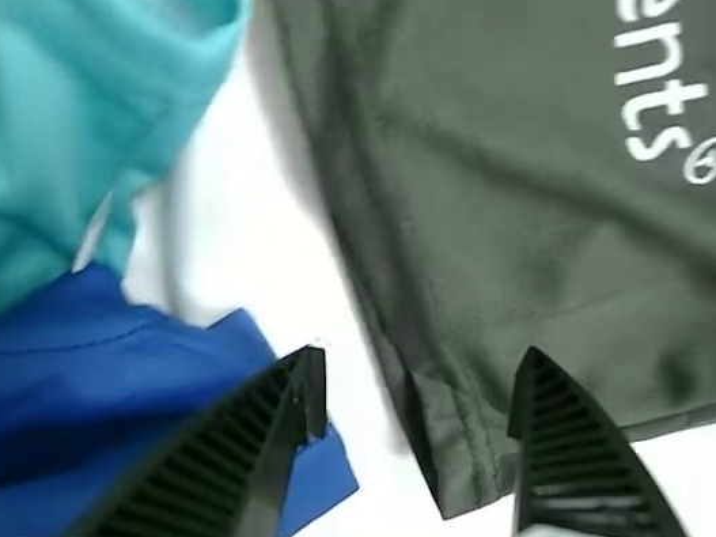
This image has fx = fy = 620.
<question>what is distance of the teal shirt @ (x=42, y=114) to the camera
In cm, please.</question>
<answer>12.2 centimeters</answer>
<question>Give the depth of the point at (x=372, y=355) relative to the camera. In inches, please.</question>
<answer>7.1 inches</answer>
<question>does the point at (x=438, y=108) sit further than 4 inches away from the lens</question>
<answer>Yep</answer>
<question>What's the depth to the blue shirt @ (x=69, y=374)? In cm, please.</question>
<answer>13.4 centimeters</answer>
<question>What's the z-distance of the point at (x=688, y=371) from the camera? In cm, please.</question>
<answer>18.9 centimeters</answer>
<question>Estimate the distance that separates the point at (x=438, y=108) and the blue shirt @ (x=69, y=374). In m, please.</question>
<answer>0.101 meters</answer>
